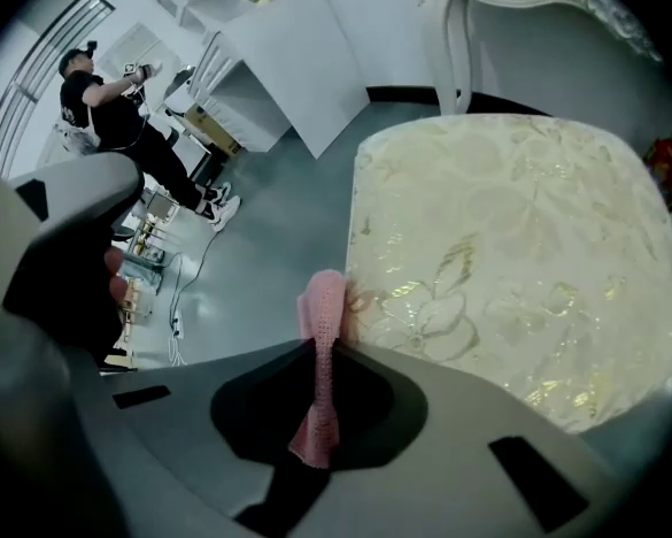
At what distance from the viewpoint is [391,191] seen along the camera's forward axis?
0.353ft

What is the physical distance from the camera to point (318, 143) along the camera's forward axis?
0.776 meters

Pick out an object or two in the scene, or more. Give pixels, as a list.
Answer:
- cushioned seat [515, 255]

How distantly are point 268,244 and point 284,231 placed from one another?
0.107m

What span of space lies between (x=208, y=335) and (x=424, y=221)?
1136 mm

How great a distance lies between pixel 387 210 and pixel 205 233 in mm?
1537

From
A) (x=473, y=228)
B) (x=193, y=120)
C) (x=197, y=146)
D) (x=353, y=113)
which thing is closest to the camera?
(x=473, y=228)

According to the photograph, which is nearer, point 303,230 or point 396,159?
point 396,159

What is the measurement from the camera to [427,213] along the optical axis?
3.67 inches

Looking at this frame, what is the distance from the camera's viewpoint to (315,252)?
674mm

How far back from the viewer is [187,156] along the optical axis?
123.1 centimetres

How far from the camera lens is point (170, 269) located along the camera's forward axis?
53.83 inches

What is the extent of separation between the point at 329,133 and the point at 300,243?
25.19 inches

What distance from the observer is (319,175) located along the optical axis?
78.9cm

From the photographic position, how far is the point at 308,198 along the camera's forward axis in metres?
0.774

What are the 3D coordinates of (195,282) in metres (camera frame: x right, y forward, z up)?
(-0.996, 1.028, -0.114)

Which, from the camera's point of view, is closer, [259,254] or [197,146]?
[259,254]

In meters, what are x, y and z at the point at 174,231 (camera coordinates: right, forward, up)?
(-2.133, 1.718, 0.449)
